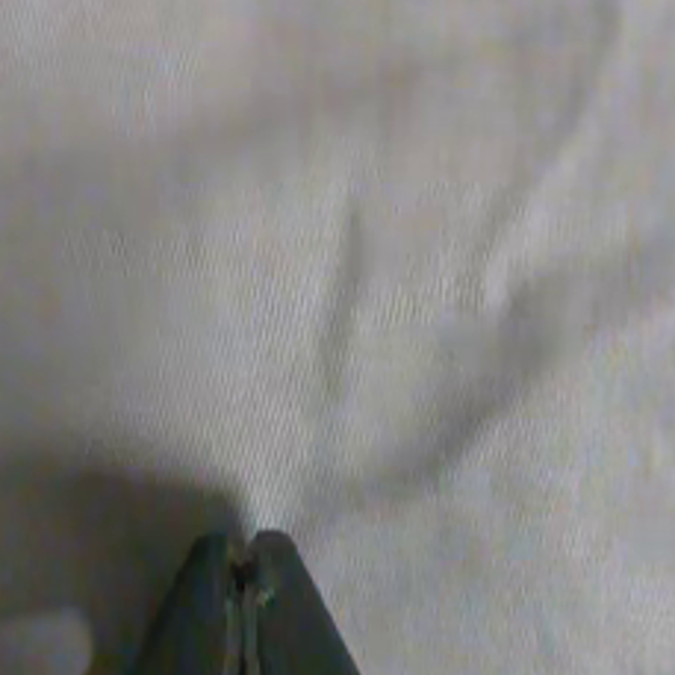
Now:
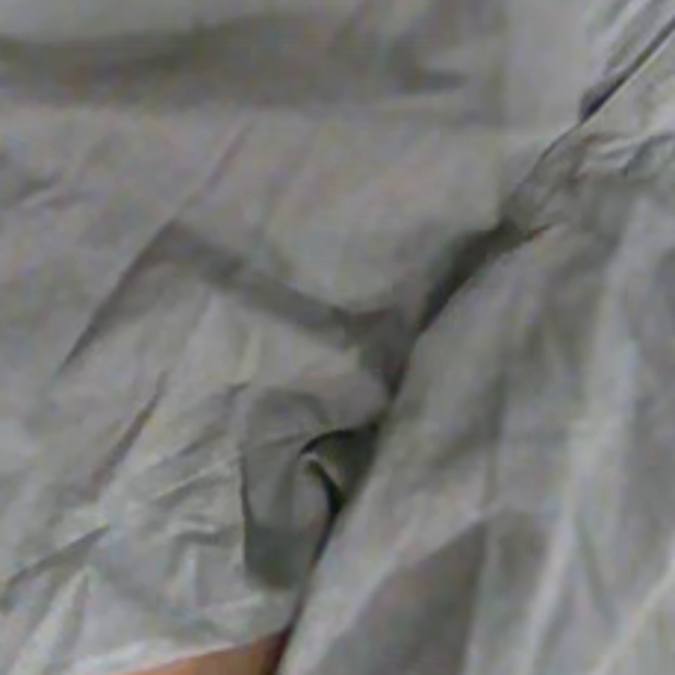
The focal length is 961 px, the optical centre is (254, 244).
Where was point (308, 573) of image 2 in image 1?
out of view
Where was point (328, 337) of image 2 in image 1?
out of view
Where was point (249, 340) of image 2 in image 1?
out of view
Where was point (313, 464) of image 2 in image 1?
out of view
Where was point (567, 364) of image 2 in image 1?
out of view
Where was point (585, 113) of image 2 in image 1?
out of view
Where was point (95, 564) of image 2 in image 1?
out of view
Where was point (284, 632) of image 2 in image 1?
out of view
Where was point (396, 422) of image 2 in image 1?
out of view
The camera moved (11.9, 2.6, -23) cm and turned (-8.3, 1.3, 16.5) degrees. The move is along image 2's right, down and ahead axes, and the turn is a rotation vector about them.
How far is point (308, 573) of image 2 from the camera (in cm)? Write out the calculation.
Match in image 1: out of view, so can't triangulate
Estimated depth ≈ 34.9 cm
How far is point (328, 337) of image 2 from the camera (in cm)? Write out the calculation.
Match in image 1: out of view, so can't triangulate
Estimated depth ≈ 35.5 cm
